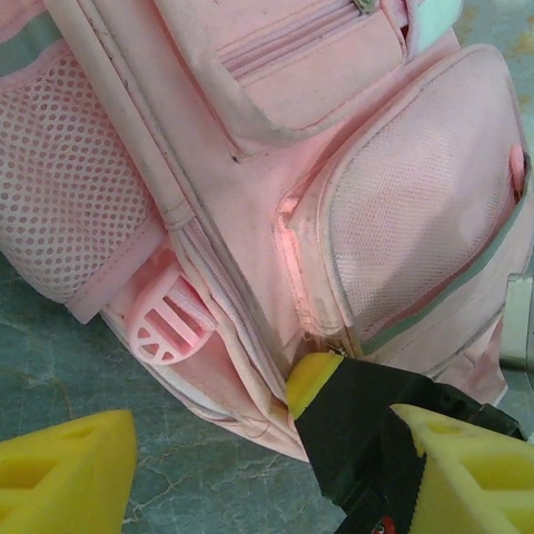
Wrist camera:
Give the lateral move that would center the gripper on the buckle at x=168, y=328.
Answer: 3.5 cm left to line up with the buckle at x=168, y=328.
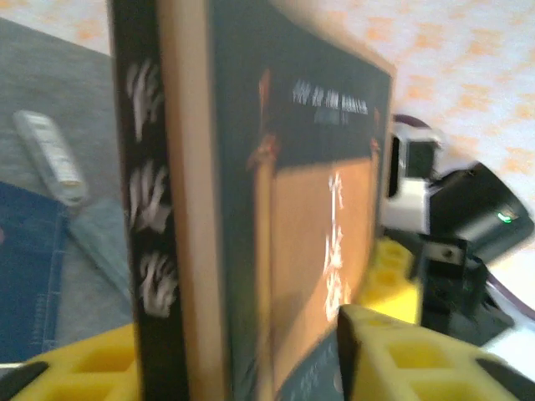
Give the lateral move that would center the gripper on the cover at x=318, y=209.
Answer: 1.4 cm right to line up with the cover at x=318, y=209.
